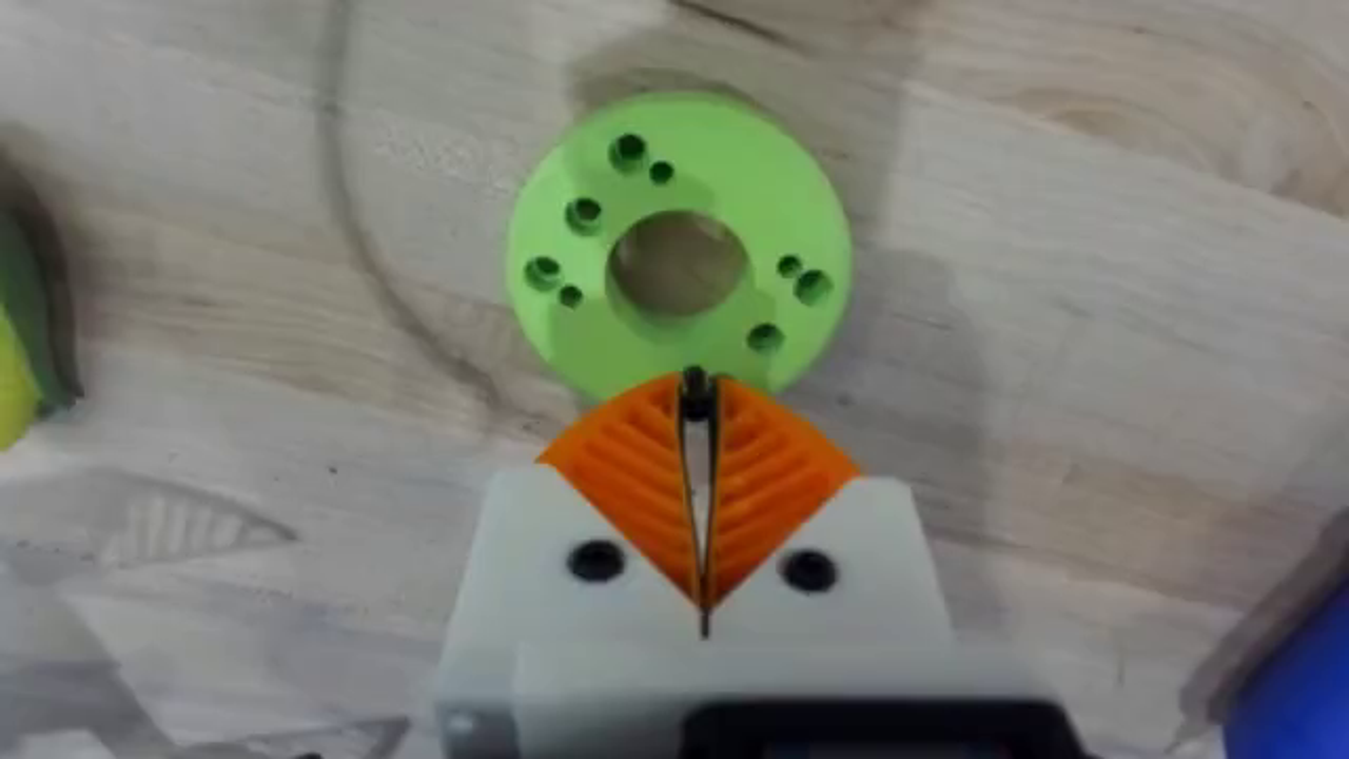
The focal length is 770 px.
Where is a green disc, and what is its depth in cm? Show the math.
Pixel: (677, 150)
Edges: (510, 250), (849, 237)
Apparent size = √((849 − 510)² + (250 − 237)²) = 339 px
Real size ≈ 8.6 cm
Depth = focal length × real size ÷ apparent size = 770 × 8.6 ÷ 339 = 19.5 cm
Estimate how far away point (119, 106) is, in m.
0.197
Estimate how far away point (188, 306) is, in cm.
22.4
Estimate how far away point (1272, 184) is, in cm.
21.0
